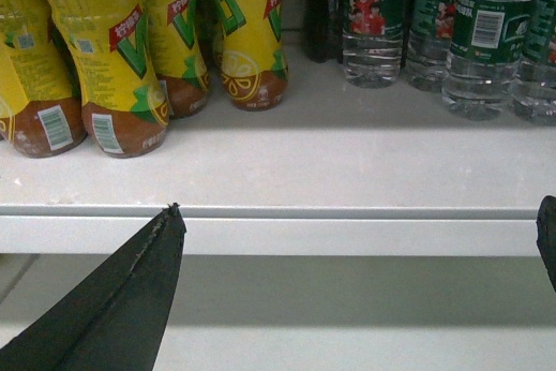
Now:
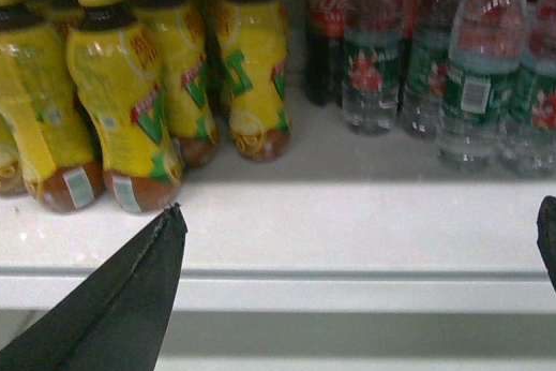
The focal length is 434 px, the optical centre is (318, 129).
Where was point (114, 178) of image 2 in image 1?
[93, 115]
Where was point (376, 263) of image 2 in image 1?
[382, 203]
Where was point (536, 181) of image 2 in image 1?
[550, 128]
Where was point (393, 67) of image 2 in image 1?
[397, 8]
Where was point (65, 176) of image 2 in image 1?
[39, 112]
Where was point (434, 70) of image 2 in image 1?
[441, 9]
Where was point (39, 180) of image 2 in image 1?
[10, 115]
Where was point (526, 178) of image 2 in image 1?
[540, 125]
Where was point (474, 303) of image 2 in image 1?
[489, 247]
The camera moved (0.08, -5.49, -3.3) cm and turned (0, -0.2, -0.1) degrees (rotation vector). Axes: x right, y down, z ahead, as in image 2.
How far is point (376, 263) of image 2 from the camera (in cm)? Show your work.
Match in image 1: (382, 203)
Lens distortion: small
Without the rotation = (382, 203) rotated by (0, 0.2, 0.1) degrees = (383, 203)
Shift in y = 203 - 263 = -60 px
Pixels from centre = 203 - 129 = 74 px
Depth = (focal length * move down - pixels from centre * move ahead) / shift = (434 * (-5.49) - 74 * (-3.3)) / (-60) = (-2382.66 - (-244.2)) / (-60) = -2138.46 / (-60) = 35.6 cm
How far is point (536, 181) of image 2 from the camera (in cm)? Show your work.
Match in image 1: (550, 128)
Lens distortion: small
Without the rotation = (550, 128) rotated by (0, 0.2, 0.1) degrees = (552, 128)
Shift in y = 128 - 181 = -53 px
Pixels from centre = 128 - 129 = -1 px
Depth = (focal length * move down - pixels from centre * move ahead) / shift = (434 * (-5.49) - (-1) * (-3.3)) / (-53) = (-2382.66 - 3.3) / (-53) = -2385.96 / (-53) = 45.0 cm
